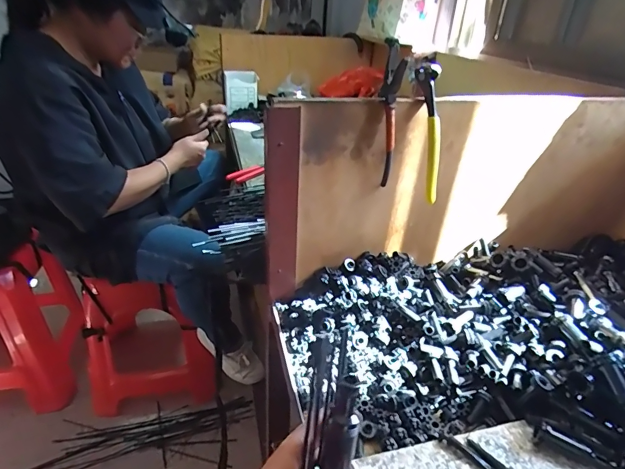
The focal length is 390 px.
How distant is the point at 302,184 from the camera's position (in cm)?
48.1

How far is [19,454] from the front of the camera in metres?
1.179

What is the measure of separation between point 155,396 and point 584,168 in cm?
134.5

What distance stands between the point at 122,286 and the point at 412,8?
1.226 meters

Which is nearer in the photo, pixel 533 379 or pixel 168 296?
pixel 533 379

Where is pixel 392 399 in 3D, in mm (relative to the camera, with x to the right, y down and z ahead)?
(89, 182, 434)

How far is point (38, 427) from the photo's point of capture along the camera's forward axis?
1253mm

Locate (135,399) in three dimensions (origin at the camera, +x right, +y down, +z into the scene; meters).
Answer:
(-0.583, 0.543, 1.295)

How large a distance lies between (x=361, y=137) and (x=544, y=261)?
12.85 inches

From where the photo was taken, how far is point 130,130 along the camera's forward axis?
1.046 m

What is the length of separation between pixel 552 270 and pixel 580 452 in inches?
9.97

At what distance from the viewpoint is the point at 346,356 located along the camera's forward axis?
46.5cm

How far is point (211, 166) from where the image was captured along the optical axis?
1493 millimetres

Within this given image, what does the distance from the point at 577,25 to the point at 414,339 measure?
0.898 meters

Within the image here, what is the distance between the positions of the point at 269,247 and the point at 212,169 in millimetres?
1043

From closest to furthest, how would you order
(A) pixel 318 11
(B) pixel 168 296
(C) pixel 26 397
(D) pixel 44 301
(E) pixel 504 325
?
1. (E) pixel 504 325
2. (B) pixel 168 296
3. (C) pixel 26 397
4. (D) pixel 44 301
5. (A) pixel 318 11

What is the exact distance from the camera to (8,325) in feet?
3.743

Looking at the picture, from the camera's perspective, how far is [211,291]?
91.7 centimetres

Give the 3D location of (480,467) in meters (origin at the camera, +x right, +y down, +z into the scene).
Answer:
(0.157, 0.217, 0.365)

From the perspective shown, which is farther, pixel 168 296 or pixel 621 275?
pixel 168 296

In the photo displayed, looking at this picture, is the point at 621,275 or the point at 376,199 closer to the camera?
the point at 376,199

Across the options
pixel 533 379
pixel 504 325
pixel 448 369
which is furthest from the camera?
pixel 504 325

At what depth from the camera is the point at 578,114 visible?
1.814ft
